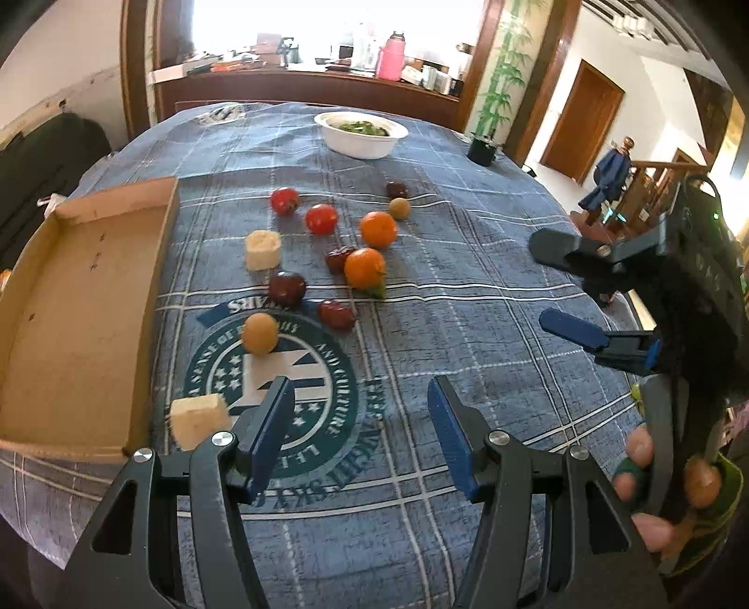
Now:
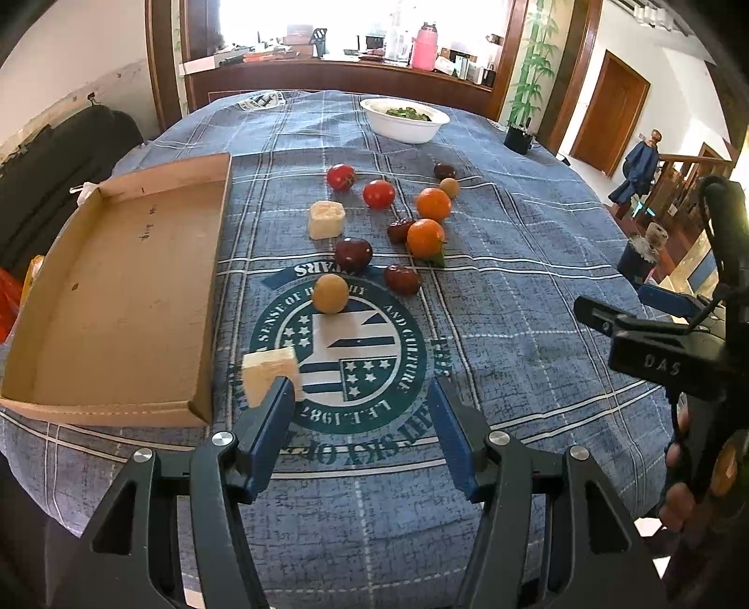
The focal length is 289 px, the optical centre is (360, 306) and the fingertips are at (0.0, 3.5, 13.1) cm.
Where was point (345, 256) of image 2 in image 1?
[277, 292]
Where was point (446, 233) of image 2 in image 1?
[389, 260]
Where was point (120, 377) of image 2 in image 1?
[70, 413]
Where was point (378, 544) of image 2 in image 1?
[309, 583]
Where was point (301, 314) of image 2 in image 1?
[233, 353]
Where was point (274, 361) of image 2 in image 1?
[198, 409]
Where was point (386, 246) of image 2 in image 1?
[325, 276]
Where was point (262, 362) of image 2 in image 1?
[187, 409]
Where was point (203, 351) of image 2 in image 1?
[135, 392]
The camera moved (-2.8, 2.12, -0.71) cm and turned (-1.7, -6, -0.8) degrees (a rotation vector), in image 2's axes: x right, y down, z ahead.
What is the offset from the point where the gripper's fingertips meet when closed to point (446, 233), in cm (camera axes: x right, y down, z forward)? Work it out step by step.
Same point in image 1: (389, 260)
Lens distortion: too large to triangulate
Depth by eye ≈ 27.6 cm
Right of the camera ≈ 8.7 cm
Down from the camera ≈ -7.5 cm
Offset = (right, down, depth) − fingertips = (8.7, -7.5, 27.6) − (0.0, 3.5, 13.1) = (8.7, -11.0, 14.5) cm
Would the fingertips close on that exact spot? no
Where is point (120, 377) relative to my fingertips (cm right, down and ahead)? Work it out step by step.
Same point in image 1: (70, 413)
Lens distortion: too large to triangulate
Depth by eye ≈ 15.0 cm
Right of the camera ≈ -17.3 cm
Down from the camera ≈ 5.1 cm
Offset = (right, down, depth) − fingertips = (-17.3, 5.1, 15.0) − (0.0, 3.5, 13.1) = (-17.3, 1.6, 1.9) cm
Would the fingertips close on that exact spot? no
